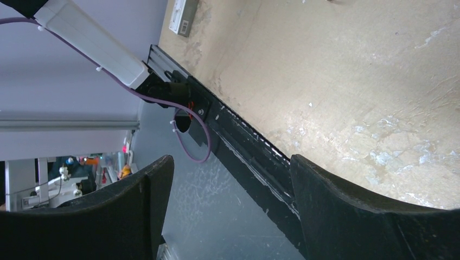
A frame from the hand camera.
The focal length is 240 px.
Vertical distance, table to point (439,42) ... 0 centimeters
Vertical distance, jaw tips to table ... 24 centimeters
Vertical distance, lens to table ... 34 centimeters
